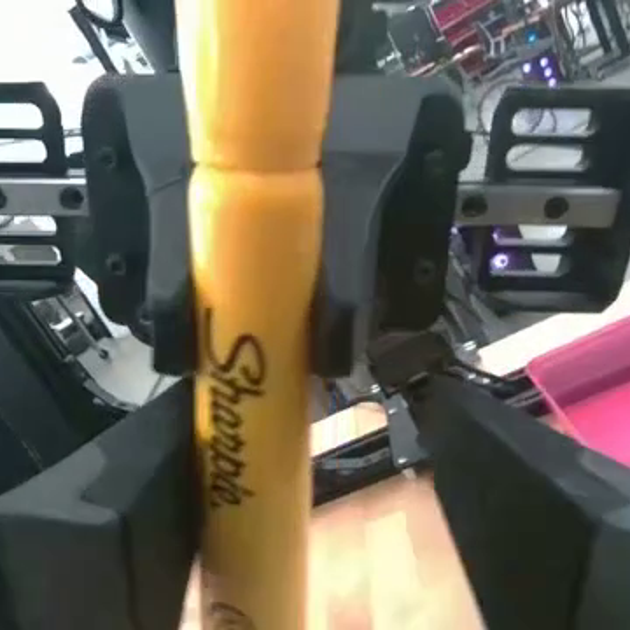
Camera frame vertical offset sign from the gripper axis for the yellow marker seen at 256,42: up
